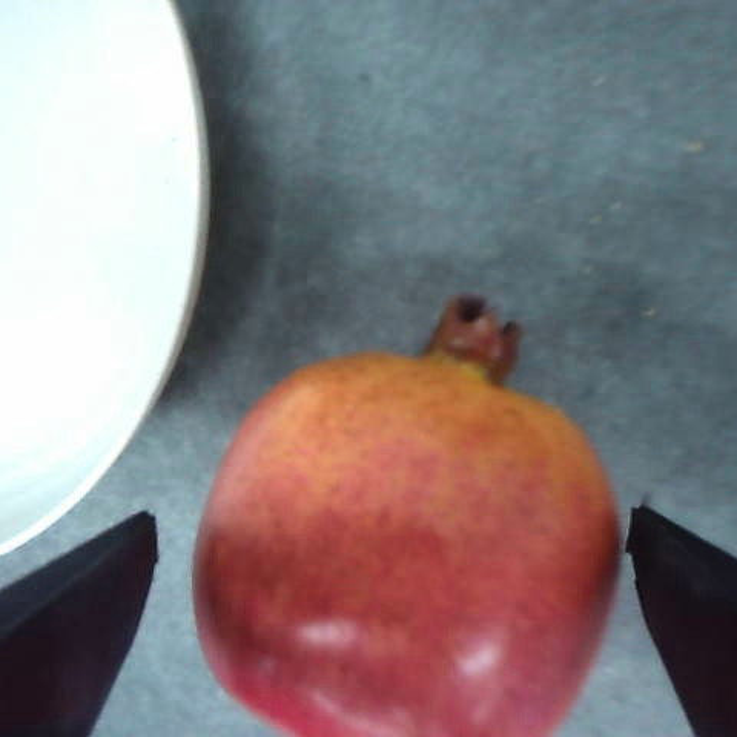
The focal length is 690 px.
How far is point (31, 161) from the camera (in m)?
0.178
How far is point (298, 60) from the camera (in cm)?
16.2
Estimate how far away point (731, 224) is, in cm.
14.6
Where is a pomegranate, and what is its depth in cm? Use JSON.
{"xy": [412, 538], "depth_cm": 9.5}
